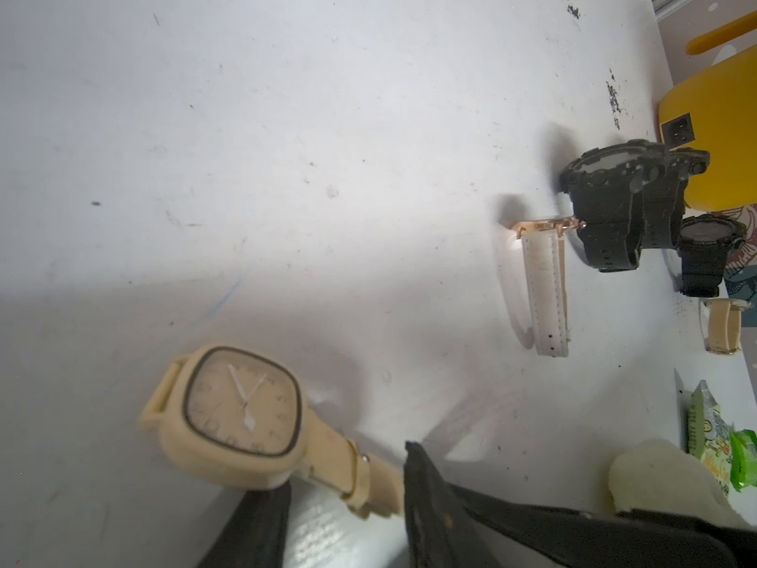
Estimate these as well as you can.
[request] Find the offset of the strap at pixel column 324, row 457 from the fingertip point, expressed in the gripper frame. (in inches) Answer in JSON. Use signs: + is right and down and forward.
[reply] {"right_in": -0.2, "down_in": -0.2, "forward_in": -0.2}
[request] How far do I shift left or right to line up with the white-strapped watch at pixel column 546, row 290, in inches? Answer in JSON. Positive means right.
[reply] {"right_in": 3.9}
[request] How far is the cream watch at pixel column 231, row 443 from the end of the gripper fingers, in inches? Answer in JSON.
[reply] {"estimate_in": 1.5}
[request] How far in front of the end effector tip, along its axis, is the white-strapped watch at pixel column 546, row 290, in inches? Answer in JSON.
[reply] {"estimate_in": 2.9}
